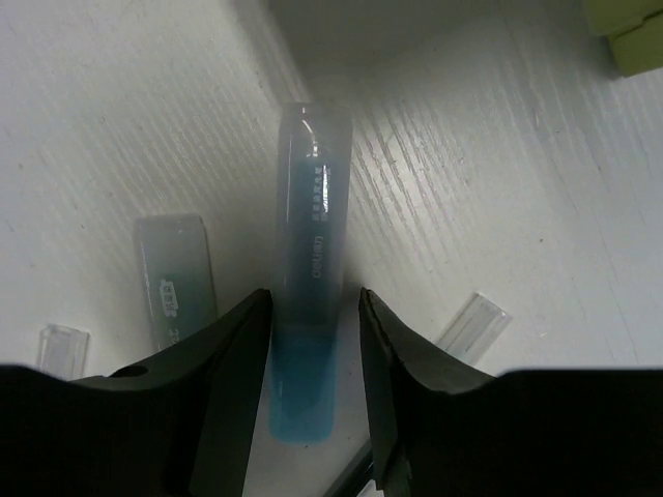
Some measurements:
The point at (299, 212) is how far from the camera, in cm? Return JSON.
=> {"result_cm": 14.1}
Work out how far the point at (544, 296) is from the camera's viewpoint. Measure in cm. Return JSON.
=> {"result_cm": 15.5}
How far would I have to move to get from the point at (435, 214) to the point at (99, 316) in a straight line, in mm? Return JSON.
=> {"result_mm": 128}
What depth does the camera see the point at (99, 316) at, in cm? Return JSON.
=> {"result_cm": 14.7}
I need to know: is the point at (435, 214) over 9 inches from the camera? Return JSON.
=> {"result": false}
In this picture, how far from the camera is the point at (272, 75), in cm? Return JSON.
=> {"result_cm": 13.4}
